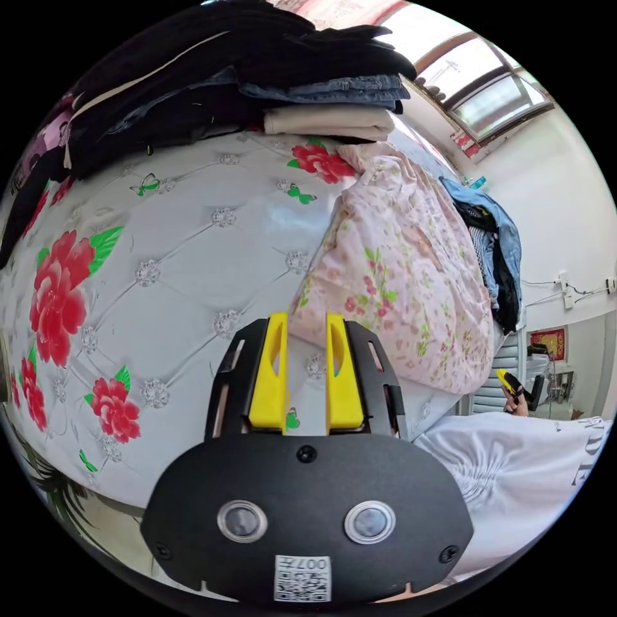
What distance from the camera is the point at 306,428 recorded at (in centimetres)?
18.3

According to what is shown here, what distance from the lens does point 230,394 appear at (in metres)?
0.07

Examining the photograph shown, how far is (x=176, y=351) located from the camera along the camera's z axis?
15.2 centimetres

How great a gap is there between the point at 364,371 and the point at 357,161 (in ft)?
1.41

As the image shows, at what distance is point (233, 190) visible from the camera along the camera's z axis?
0.677 feet

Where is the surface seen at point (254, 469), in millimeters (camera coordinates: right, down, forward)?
(-16, 47, 40)

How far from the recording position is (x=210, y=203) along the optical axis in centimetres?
19.1

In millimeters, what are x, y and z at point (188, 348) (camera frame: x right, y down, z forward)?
(-123, 36, 157)

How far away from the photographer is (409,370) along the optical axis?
240 mm

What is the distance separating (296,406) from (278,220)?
23.4cm

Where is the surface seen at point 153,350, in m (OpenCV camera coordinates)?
(-0.161, 0.039, 0.141)

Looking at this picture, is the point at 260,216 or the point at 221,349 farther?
the point at 260,216

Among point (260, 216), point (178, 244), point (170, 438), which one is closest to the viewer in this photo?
point (170, 438)

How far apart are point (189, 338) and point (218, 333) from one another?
32 millimetres

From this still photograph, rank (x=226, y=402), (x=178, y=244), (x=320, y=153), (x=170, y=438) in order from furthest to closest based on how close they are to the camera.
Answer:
(x=320, y=153), (x=178, y=244), (x=170, y=438), (x=226, y=402)

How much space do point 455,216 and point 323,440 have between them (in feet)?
2.61

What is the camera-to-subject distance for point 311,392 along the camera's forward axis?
19.6 centimetres

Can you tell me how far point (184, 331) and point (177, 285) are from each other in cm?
5.2

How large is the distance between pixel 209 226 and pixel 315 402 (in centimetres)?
24.6

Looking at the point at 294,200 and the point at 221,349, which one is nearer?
the point at 221,349

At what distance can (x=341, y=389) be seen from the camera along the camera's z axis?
0.237ft

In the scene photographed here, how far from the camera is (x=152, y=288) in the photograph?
5.91 inches

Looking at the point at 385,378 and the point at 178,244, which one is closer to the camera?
the point at 385,378
